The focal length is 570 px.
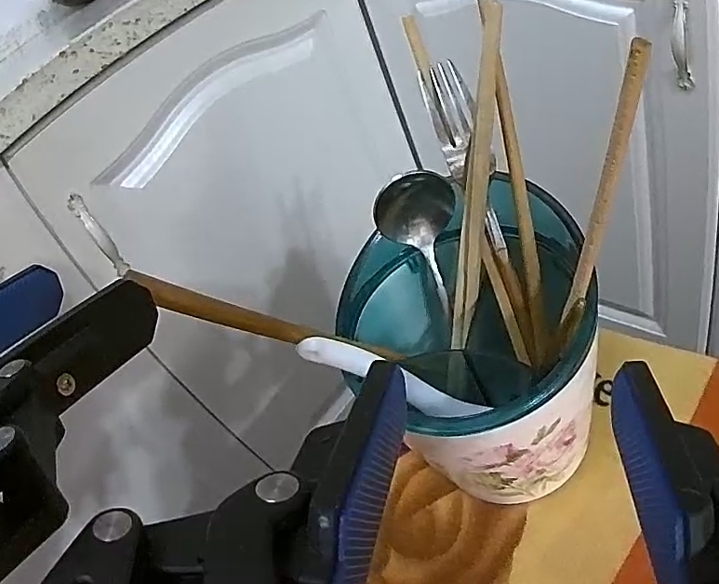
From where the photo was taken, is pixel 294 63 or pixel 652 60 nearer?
pixel 652 60

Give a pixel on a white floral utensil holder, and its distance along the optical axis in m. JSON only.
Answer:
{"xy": [523, 443], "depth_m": 0.230}

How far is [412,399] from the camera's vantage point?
0.255 m

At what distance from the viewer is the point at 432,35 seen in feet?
2.102

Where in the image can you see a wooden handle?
(253, 317)

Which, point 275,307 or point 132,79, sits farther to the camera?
point 275,307

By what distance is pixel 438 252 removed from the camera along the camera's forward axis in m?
0.291

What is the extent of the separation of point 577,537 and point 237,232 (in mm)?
515

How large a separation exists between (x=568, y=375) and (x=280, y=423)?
653 millimetres

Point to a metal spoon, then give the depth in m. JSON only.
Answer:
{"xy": [413, 205], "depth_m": 0.270}

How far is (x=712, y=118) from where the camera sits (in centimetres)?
45.5

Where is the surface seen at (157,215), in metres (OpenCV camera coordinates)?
(-0.221, -0.076, 0.589)

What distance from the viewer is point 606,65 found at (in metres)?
0.501

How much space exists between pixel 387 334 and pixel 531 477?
0.102 metres

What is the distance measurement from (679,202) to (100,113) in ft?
2.035

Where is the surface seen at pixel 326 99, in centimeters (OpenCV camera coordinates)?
(-4.9, -23.9, 69.8)

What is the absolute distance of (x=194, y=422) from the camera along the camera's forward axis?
27.64 inches

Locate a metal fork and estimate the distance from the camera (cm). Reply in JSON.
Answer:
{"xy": [453, 112], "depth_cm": 25.0}

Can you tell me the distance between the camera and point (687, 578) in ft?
0.208

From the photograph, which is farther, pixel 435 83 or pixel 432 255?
pixel 432 255

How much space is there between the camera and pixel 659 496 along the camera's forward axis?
80 mm
